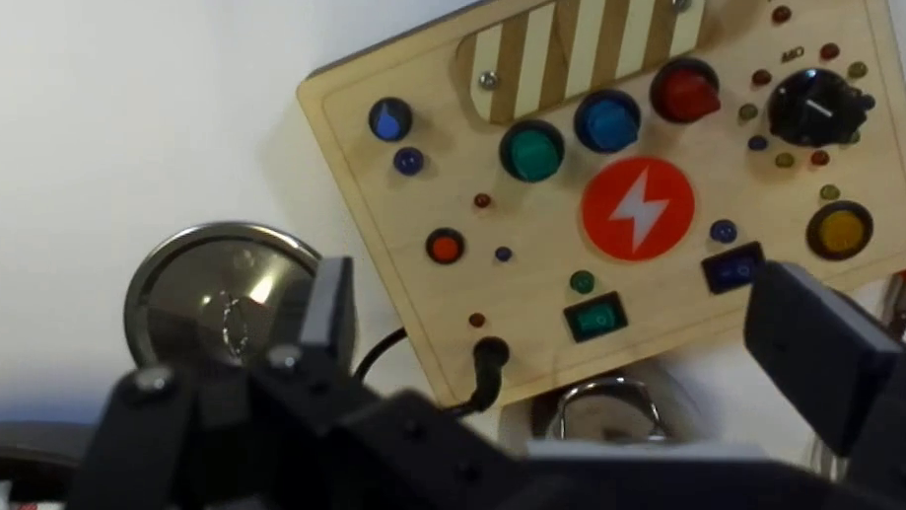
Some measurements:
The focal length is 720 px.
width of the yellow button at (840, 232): 2.2 cm
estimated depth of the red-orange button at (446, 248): 25.9 cm
